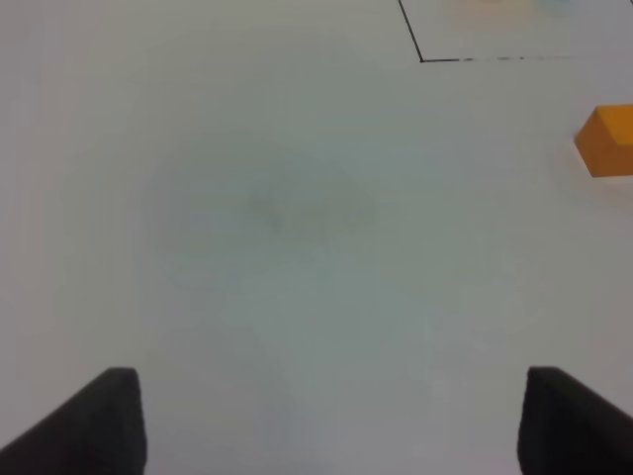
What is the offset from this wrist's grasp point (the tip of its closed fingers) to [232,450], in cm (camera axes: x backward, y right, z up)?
(-18.1, -4.8, -7.6)

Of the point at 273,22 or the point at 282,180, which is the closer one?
the point at 282,180

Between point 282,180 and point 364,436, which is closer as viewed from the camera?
point 364,436

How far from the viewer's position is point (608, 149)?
431 mm

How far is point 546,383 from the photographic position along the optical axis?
0.112 metres

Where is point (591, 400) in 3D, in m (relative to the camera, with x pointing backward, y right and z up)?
(-0.104, 0.047, -0.027)

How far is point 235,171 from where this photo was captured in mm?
422

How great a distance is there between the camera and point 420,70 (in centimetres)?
50.6

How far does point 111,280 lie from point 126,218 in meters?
0.048

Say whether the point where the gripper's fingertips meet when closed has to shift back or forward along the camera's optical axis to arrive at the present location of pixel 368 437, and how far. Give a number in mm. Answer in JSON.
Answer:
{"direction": "forward", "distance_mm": 192}

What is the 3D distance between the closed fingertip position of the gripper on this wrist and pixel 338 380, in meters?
0.215

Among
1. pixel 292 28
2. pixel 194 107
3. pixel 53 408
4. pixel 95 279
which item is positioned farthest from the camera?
pixel 292 28

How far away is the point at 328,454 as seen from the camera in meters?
0.308

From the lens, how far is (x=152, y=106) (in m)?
0.454

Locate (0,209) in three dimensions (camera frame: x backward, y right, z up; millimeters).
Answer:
(-385, -204, 20)

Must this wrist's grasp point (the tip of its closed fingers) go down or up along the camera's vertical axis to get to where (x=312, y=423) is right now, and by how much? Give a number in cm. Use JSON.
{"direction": "down", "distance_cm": 6.6}

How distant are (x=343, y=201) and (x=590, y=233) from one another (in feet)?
0.563

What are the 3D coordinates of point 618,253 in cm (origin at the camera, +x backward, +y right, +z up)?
(-40.8, 20.0, -0.8)

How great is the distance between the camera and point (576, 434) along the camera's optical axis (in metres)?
0.101

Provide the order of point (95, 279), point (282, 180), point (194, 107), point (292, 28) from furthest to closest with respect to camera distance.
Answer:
point (292, 28) → point (194, 107) → point (282, 180) → point (95, 279)

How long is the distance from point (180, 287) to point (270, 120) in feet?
0.524

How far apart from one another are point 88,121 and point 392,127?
0.225 metres

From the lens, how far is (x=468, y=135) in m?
0.465

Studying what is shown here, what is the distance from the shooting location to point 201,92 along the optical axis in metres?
0.468

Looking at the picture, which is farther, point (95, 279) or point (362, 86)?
point (362, 86)

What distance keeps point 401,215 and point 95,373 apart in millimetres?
215

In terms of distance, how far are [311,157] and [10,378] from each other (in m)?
0.236
